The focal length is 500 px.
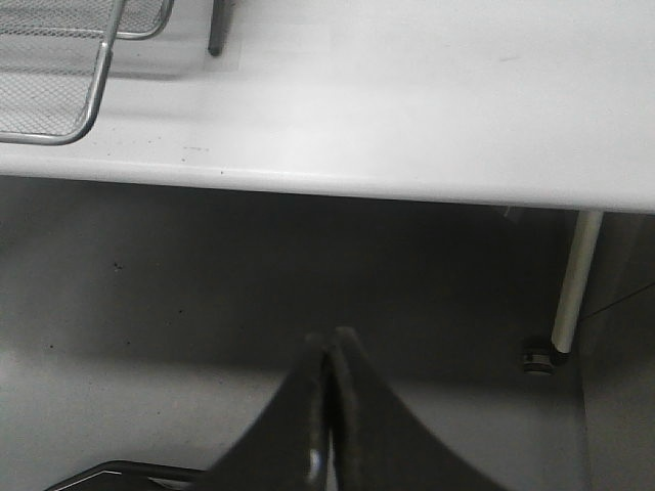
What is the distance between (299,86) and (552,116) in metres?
0.202

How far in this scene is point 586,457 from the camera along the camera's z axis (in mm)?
979

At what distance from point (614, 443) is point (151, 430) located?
847 millimetres

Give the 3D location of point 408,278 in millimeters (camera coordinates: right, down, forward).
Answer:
(190, 101, 1129)

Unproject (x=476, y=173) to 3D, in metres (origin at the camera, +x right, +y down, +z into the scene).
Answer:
(0.115, -0.045, 0.381)

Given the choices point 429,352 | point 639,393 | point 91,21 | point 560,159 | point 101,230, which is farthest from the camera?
point 101,230

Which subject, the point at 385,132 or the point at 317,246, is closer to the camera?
the point at 385,132

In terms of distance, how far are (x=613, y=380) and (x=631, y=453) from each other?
11.4 cm

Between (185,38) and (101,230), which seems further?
(101,230)

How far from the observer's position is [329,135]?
0.396 m

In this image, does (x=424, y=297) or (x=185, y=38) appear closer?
(x=185, y=38)

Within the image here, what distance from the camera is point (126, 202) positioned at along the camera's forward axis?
122.0 centimetres

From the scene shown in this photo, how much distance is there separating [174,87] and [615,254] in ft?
2.289

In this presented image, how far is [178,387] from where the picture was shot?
106.5cm

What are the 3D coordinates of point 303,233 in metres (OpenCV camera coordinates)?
(-0.049, 0.000, 1.173)

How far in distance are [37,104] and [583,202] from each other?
436mm

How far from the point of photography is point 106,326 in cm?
111.9

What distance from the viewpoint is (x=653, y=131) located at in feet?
1.286

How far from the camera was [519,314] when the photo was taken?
1093 millimetres

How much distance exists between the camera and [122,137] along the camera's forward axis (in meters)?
0.399

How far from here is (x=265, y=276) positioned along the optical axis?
3.751 ft

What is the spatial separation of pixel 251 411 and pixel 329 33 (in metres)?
0.826

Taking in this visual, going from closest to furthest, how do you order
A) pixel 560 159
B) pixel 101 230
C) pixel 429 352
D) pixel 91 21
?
pixel 560 159, pixel 91 21, pixel 429 352, pixel 101 230
